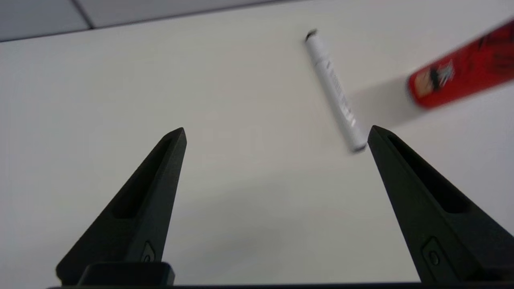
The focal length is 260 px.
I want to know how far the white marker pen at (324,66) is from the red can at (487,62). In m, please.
About 0.16 m
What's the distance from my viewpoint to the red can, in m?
About 0.24 m
